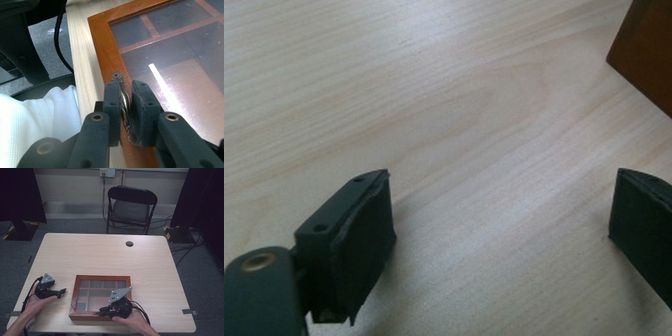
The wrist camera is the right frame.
In terms of depth, which comes first from the camera: the surface at (601, 105) or the surface at (385, 234)?
Answer:
Comparing the surface at (601, 105) and the surface at (385, 234), the smaller distance from the camera belongs to the surface at (385, 234).
Give me the range from the camera to the surface at (566, 245). A rough figure will do.
Answer:
The image puts the surface at (566, 245) at a depth of 102 mm.
What is the depth value of the surface at (584, 293)? A rough figure will do.
Answer:
Along the camera's viewing axis, the surface at (584, 293) is 94 mm out.
